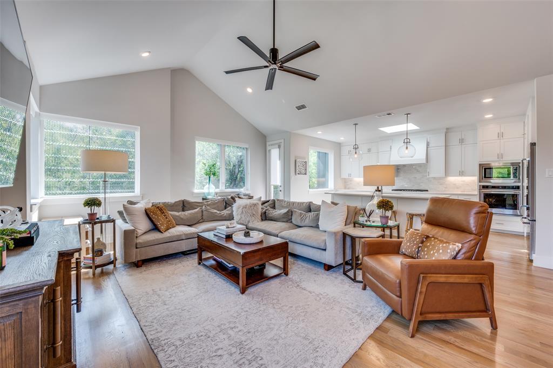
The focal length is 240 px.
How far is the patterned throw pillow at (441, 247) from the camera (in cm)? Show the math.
Edges: (419, 247), (460, 249)
Real size ≈ 36.6 cm
Size in pixels = √((460 - 419)² + (249 - 247)²) = 41 px
Depth = focal length · real size / size in pixels = 240 · 36.6 / 41 = 214.2 cm
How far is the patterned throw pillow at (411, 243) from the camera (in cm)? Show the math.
Edges: (417, 230), (407, 256)
Real size ≈ 27.5 cm
Size in pixels = √((417 - 407)² + (256 - 230)²) = 28 px
Depth = focal length · real size / size in pixels = 240 · 27.5 / 28 = 235.7 cm
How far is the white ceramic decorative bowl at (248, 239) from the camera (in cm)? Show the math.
Edges: (232, 237), (263, 237)
Real size ≈ 38.1 cm
Size in pixels = 263 - 232 = 31 px
Depth = focal length · real size / size in pixels = 240 · 38.1 / 31 = 295.0 cm
